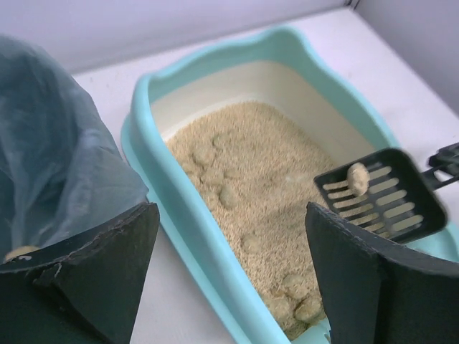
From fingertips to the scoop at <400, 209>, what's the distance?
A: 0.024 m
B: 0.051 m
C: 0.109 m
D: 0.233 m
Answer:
D
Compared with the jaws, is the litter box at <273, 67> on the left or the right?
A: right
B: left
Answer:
A
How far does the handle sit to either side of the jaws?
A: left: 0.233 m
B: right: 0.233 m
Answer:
B
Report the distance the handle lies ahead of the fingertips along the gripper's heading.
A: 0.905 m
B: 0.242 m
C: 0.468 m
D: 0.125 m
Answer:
D
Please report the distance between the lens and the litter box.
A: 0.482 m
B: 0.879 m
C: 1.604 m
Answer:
A
